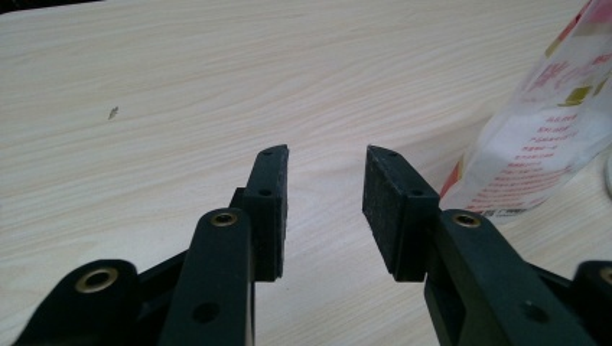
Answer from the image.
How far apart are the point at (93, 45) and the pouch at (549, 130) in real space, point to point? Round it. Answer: 40 centimeters
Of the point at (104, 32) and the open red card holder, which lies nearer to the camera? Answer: no open red card holder in this image
